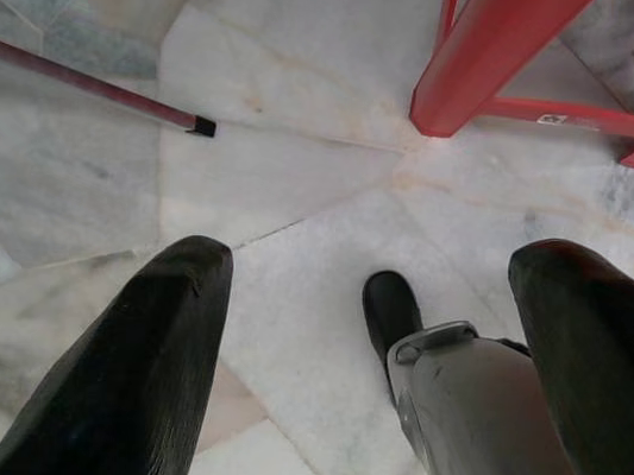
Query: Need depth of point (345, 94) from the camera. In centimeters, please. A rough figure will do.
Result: About 66 cm
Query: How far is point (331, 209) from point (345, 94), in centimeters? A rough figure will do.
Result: About 16 cm
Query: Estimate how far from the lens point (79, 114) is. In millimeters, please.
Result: About 680 mm
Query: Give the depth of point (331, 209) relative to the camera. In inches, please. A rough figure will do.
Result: About 26 in
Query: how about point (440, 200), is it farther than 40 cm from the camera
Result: Yes
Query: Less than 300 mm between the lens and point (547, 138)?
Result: No
